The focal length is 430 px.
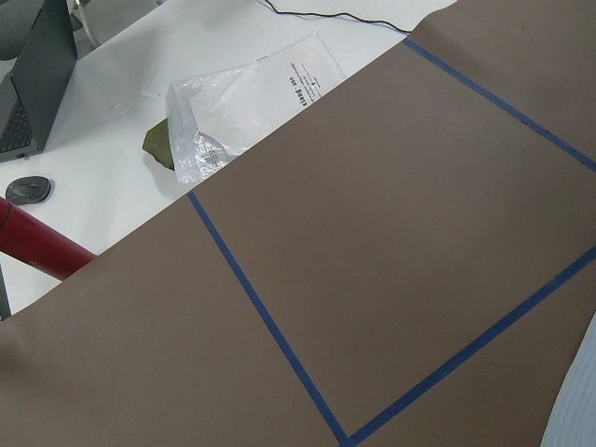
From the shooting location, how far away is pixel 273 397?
46.8cm

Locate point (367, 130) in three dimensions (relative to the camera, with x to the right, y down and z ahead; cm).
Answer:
(9.6, -13.2, 60.3)

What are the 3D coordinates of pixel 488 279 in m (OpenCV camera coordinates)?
(0.203, 0.058, 0.464)

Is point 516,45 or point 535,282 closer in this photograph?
point 535,282

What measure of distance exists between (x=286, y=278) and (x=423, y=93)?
32.3cm

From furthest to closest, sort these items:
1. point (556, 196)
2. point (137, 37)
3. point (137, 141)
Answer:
1. point (137, 37)
2. point (137, 141)
3. point (556, 196)

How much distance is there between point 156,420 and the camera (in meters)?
0.49

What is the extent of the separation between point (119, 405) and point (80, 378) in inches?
2.85

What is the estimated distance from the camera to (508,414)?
1.316 feet

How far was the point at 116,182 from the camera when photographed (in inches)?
33.28

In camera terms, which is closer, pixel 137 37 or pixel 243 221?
pixel 243 221

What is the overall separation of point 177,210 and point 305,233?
202 mm

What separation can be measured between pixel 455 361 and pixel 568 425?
106mm

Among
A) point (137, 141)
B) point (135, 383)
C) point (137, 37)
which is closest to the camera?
point (135, 383)

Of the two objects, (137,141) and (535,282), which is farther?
(137,141)

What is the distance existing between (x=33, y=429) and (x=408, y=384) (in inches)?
17.89

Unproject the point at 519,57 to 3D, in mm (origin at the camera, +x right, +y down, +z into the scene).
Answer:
(301, -230, 589)

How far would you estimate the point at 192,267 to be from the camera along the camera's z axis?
22.64 inches

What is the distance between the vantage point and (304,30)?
90.4 centimetres

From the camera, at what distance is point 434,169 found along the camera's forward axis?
545 millimetres

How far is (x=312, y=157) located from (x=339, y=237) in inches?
5.23

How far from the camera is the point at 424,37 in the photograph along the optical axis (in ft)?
2.14

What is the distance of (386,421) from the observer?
0.43 meters
